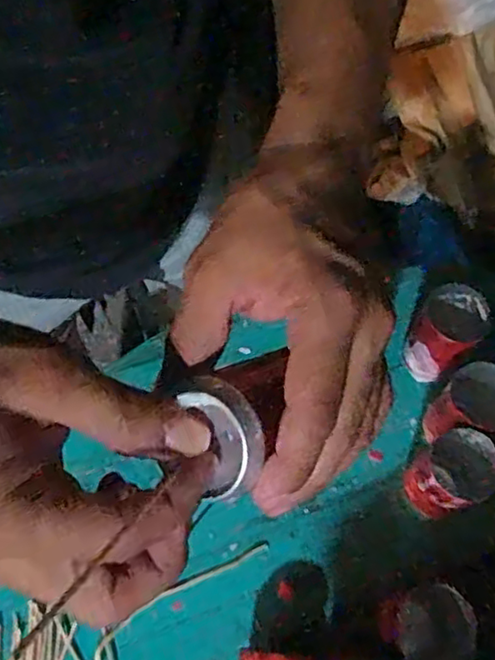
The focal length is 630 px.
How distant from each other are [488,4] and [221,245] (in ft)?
3.049

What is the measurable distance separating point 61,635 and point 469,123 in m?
0.958

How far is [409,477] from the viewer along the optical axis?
0.508 metres

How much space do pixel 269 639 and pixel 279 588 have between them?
0.119 ft

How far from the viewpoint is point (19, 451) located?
22.8cm

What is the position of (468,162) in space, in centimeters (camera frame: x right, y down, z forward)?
(38.7, -29.4, 107.4)

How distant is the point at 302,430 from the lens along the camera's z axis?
23.6cm

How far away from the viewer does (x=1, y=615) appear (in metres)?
0.502

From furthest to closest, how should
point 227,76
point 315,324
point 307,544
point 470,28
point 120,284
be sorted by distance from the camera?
point 470,28 > point 307,544 > point 120,284 > point 227,76 > point 315,324

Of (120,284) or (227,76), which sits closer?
(227,76)

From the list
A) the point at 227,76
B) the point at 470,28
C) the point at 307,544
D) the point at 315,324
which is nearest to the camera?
the point at 315,324

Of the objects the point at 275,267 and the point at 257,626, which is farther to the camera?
the point at 257,626

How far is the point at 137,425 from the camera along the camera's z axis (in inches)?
9.48

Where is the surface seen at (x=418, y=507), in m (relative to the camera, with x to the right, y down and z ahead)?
(0.139, 0.143, 0.509)

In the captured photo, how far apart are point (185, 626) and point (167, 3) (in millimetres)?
438

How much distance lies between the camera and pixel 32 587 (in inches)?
9.43

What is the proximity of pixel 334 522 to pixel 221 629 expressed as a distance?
120mm

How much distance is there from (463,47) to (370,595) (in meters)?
0.883

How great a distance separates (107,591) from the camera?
0.788 ft

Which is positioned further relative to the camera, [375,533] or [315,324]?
[375,533]

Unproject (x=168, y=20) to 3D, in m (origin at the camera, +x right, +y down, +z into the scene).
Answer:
(-0.047, -0.188, 0.386)

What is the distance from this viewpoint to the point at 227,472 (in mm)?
257

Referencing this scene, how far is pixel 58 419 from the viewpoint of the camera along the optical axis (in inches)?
9.24
